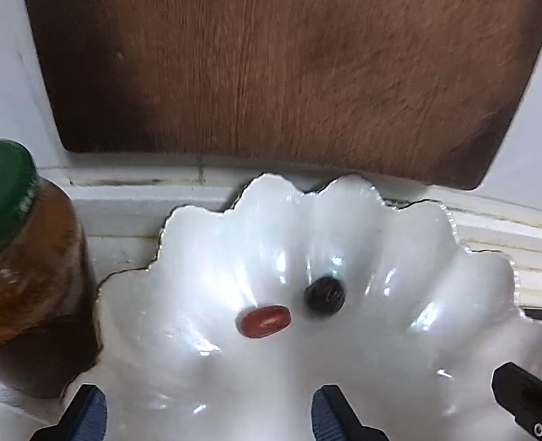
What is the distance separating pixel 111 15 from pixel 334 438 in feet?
0.644

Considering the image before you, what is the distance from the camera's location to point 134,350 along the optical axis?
0.189 meters

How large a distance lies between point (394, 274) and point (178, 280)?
15.3cm

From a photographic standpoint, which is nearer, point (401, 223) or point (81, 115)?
point (81, 115)

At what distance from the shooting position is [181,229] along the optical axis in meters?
0.222

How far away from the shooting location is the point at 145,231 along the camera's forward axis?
0.962 feet

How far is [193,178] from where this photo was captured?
0.924ft

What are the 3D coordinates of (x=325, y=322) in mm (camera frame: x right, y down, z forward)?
(38, 67, 255)

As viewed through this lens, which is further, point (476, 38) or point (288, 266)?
point (288, 266)

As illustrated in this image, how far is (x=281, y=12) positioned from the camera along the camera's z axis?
0.543 feet

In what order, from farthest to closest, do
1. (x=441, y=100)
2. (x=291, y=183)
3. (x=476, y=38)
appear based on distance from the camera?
1. (x=291, y=183)
2. (x=441, y=100)
3. (x=476, y=38)

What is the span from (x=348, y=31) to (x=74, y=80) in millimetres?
142

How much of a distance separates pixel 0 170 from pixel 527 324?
30.9 cm

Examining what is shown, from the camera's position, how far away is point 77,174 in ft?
0.893

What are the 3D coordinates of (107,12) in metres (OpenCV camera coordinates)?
(-0.073, -0.105, 0.158)

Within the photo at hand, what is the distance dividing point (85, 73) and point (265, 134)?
104 millimetres

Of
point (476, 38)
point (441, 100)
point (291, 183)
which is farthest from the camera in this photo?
point (291, 183)

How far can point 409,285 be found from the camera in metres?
0.268

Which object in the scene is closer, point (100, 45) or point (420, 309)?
point (100, 45)

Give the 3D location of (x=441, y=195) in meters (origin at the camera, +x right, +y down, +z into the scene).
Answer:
(0.137, -0.025, 0.291)

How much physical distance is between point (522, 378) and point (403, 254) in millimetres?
152

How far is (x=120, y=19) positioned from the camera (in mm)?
162

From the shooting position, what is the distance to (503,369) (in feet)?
0.430
